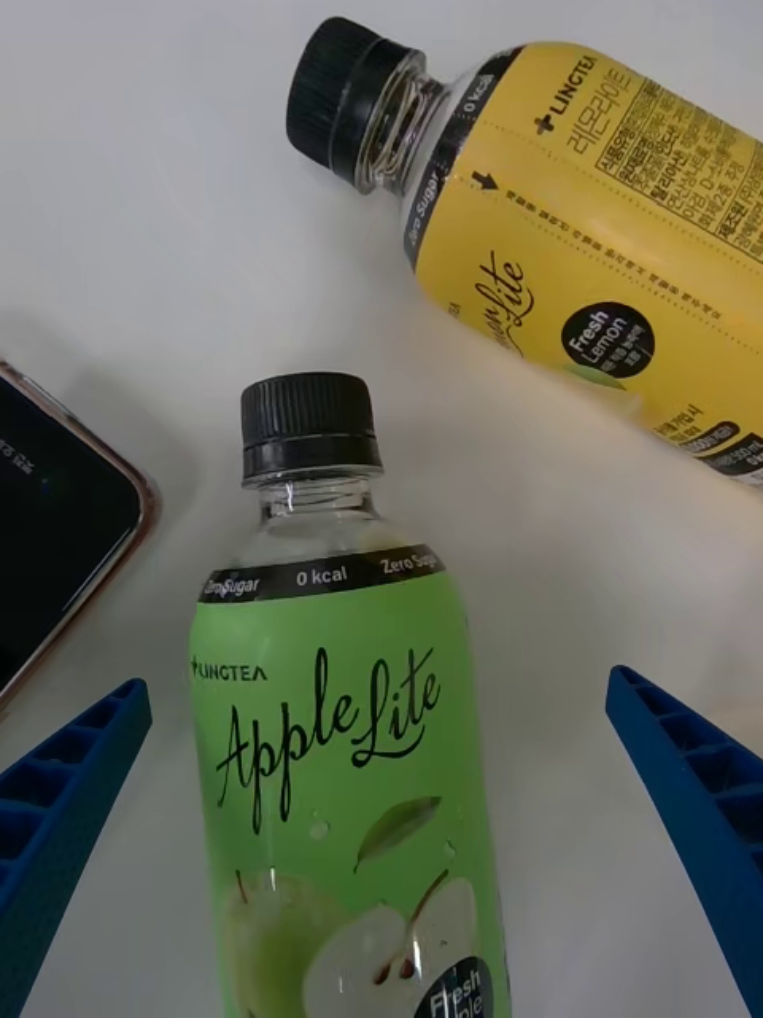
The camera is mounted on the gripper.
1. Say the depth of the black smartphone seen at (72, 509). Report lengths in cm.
approximately 14 cm
